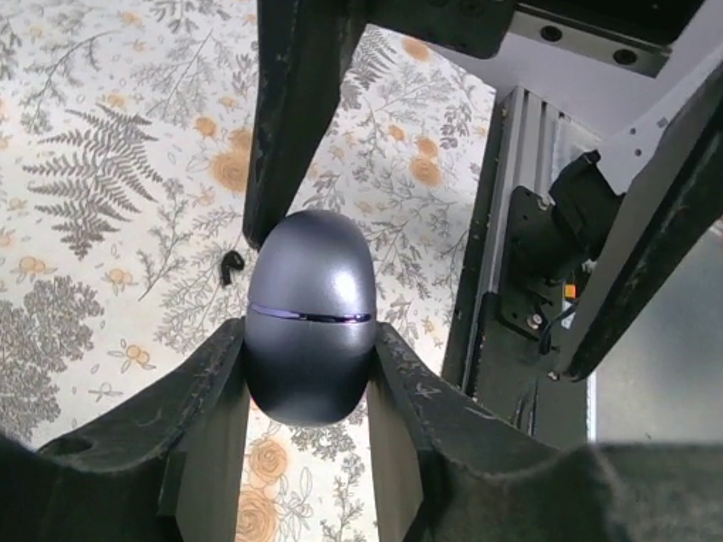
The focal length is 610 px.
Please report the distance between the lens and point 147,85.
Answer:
approx. 21.4 inches
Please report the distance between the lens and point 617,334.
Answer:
approx. 5.4 inches
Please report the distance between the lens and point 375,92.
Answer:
approx. 27.6 inches
